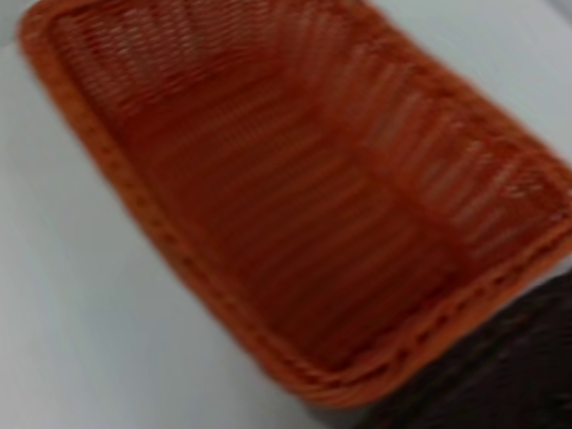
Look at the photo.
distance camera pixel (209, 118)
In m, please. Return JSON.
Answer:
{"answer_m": 0.451}
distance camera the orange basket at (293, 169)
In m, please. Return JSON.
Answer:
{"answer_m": 0.435}
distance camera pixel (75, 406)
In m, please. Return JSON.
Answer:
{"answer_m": 0.341}
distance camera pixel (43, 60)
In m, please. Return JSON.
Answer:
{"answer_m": 0.370}
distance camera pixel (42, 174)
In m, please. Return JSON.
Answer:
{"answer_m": 0.416}
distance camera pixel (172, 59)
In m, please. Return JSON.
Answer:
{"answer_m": 0.454}
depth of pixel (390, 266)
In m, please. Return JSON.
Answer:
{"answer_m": 0.402}
